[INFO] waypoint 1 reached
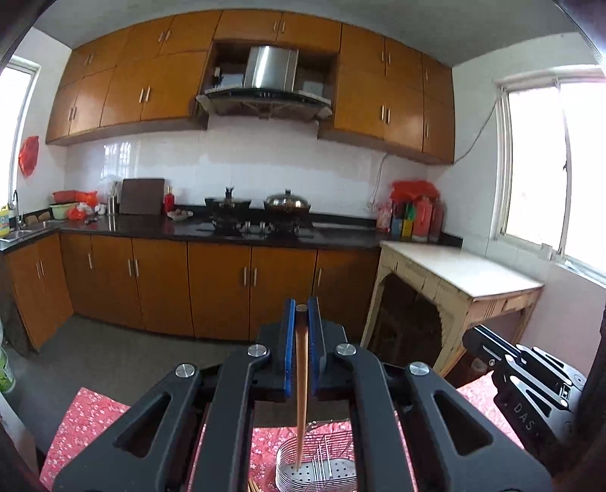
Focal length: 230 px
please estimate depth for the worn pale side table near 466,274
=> 0.88 m
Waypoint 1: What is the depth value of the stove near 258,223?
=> 1.51 m
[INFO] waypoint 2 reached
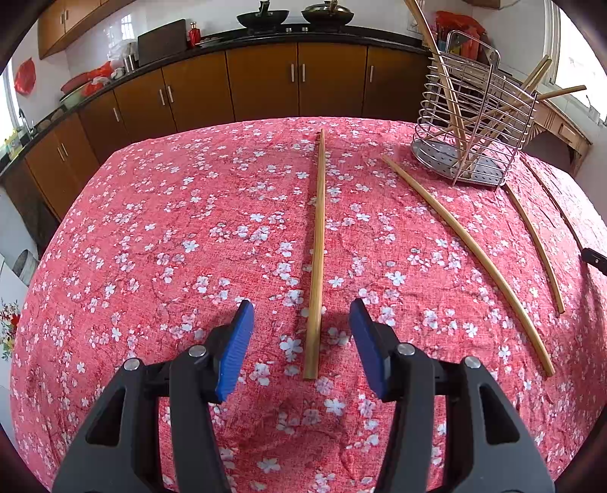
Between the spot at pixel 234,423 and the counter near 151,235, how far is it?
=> 0.16 m
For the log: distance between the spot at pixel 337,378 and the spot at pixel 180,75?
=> 1.47 m
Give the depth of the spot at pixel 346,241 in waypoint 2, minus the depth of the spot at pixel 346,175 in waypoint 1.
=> -1.73 m
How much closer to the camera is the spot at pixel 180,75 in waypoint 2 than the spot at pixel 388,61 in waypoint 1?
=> 0.41 m
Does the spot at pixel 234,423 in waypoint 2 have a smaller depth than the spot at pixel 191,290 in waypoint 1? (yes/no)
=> yes
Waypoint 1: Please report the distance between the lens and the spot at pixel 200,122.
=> 1.41 m
